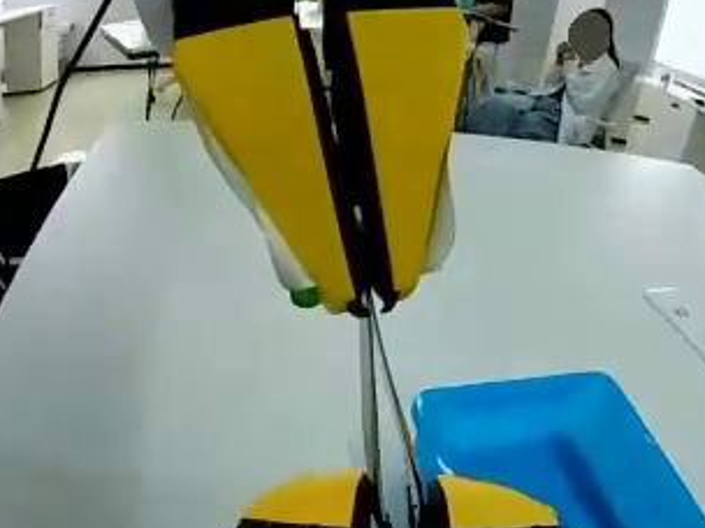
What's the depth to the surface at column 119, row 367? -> 28.2 centimeters
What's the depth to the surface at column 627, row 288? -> 43.2 centimeters
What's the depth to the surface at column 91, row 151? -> 55.8 centimeters
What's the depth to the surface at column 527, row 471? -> 24.8 centimeters
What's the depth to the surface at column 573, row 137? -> 201.6 centimeters
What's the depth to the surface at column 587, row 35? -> 200.8 centimeters
